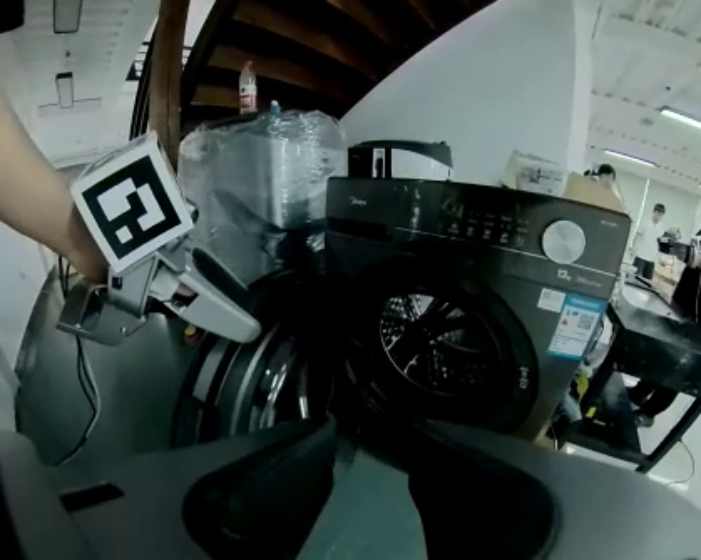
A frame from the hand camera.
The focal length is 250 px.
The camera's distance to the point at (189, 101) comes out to 1149 mm.
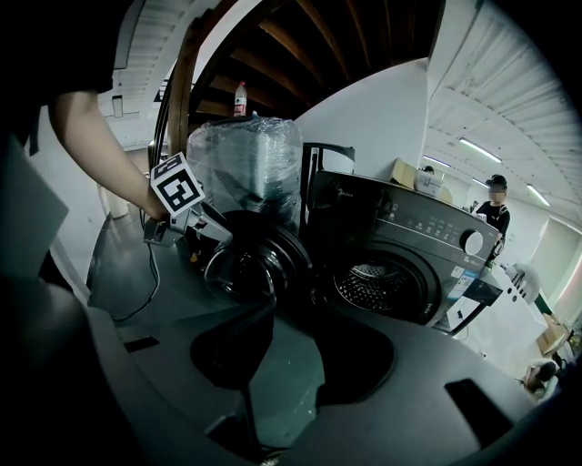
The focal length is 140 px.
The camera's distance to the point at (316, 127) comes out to 1424 mm.
